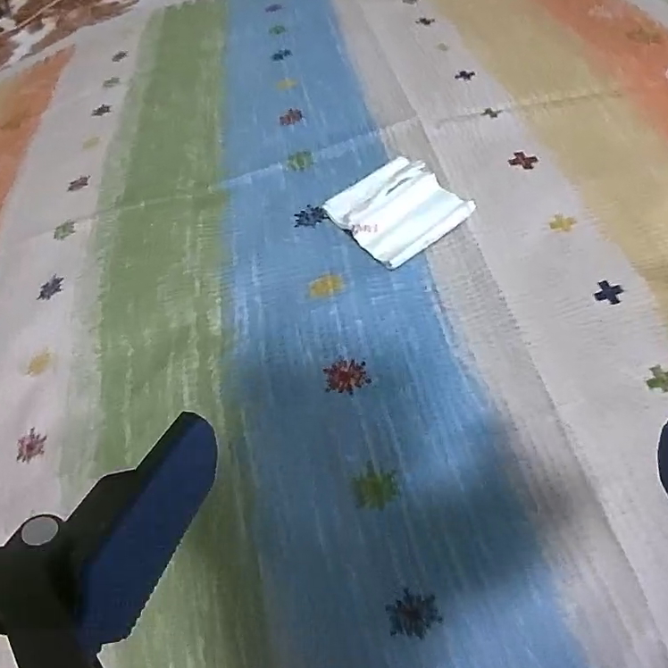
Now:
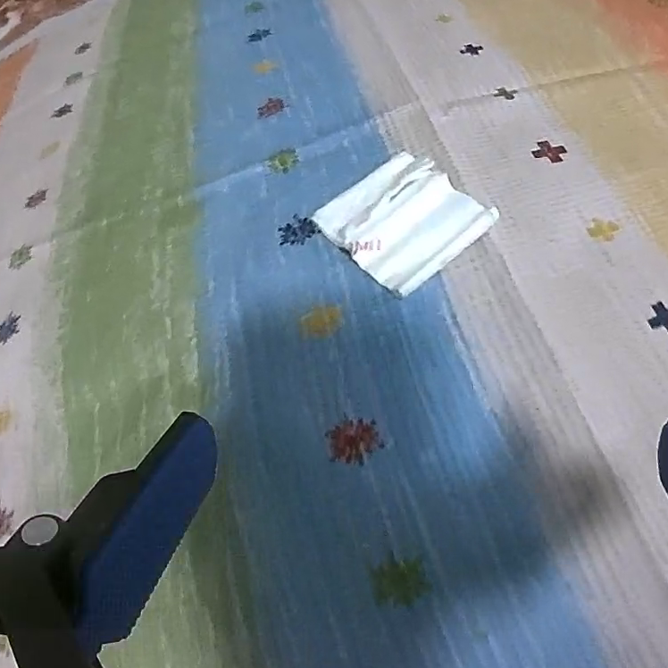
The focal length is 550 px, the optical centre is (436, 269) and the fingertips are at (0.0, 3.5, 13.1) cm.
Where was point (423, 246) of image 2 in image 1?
[412, 229]
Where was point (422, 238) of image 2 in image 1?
[411, 223]
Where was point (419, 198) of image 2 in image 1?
[411, 192]
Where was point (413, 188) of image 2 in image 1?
[406, 184]
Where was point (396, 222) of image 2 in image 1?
[391, 211]
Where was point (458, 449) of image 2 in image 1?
[431, 389]
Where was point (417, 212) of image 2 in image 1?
[409, 203]
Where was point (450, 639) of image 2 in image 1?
[416, 545]
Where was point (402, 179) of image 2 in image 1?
[398, 177]
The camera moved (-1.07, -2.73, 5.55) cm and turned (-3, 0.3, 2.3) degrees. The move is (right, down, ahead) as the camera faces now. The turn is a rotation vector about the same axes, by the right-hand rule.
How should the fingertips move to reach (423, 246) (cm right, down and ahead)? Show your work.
In image 1: (412, 229)
Lens distortion: small
With the camera's turn undone = (412, 229) rotated by (3, -0.3, -2.3) degrees = (407, 201)
Disparity in y = 201 - 246 = -45 px
Pixels from centre = 201 - 269 = -68 px
Depth = (focal length × move down - pixels from centre × move ahead) / disparity = (550 × (-2.73) - (-68) × 5.55) / (-45) = (-1501.5 - (-377.4)) / (-45) = -1124.1 / (-45) = 25.0 cm
Right of the camera = (x - centre x) × depth / focal length = (423 - 436) × 25.0 / 550 = -0.6 cm
Down from the camera = (y - centre y) × depth / focal length = (246 - 269) × 25.0 / 550 = -1.0 cm
From the fingertips = (right, down, depth) - fingertips = (-0.6, -1.0, 25.0) - (0.0, 3.5, 13.1) = (-0.6, -4.5, 11.9) cm
Between the fingers? no
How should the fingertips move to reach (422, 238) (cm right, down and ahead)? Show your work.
In image 1: (411, 223)
Lens distortion: small
With the camera's turn undone = (411, 223) rotated by (3, -0.3, -2.3) degrees = (406, 195)
Disparity in y = 195 - 238 = -43 px
Pixels from centre = 195 - 269 = -74 px
Depth = (focal length × move down - pixels from centre × move ahead) / disparity = (550 × (-2.73) - (-74) × 5.55) / (-43) = (-1501.5 - (-410.7)) / (-43) = -1090.8 / (-43) = 25.4 cm
Right of the camera = (x - centre x) × depth / focal length = (422 - 436) × 25.4 / 550 = -0.6 cm
Down from the camera = (y - centre y) × depth / focal length = (238 - 269) × 25.4 / 550 = -1.4 cm
From the fingertips = (right, down, depth) - fingertips = (-0.6, -1.4, 25.4) - (0.0, 3.5, 13.1) = (-0.6, -4.9, 12.3) cm
Between the fingers? no
